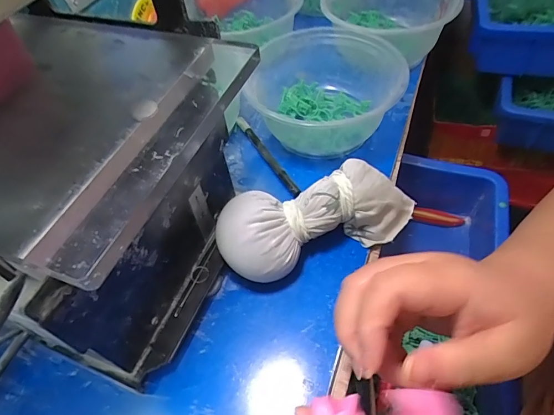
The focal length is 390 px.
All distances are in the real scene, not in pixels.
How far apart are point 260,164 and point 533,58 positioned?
41.2 centimetres

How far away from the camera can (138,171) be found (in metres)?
0.141

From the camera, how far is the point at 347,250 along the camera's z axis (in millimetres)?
287

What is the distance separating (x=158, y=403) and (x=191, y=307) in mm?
60

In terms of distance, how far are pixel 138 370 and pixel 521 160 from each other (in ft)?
2.104

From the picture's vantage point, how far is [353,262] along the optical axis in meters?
0.282

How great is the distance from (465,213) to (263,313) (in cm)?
30.0

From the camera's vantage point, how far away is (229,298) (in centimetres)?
27.5

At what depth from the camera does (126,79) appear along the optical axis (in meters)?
0.182

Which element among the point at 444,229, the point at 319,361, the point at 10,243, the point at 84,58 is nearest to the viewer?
the point at 10,243

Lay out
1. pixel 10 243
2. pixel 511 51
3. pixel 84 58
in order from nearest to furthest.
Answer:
pixel 10 243
pixel 84 58
pixel 511 51

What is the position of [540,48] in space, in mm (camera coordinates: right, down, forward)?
(334, -202, 488)

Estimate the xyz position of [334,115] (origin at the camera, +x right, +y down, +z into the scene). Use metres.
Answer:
(0.053, -0.084, 0.353)

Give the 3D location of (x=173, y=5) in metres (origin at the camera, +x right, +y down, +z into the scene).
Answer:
(-0.051, -0.100, 0.190)

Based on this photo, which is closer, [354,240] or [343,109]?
[354,240]

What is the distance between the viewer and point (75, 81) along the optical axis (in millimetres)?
188

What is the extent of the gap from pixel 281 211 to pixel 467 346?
0.448ft

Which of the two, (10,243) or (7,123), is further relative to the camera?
(7,123)

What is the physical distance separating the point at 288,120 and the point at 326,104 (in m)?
0.086

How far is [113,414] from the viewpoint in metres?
0.236

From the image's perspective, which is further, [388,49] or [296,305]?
[388,49]

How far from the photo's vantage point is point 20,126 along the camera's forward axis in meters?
0.169

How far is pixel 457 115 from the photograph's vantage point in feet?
2.441
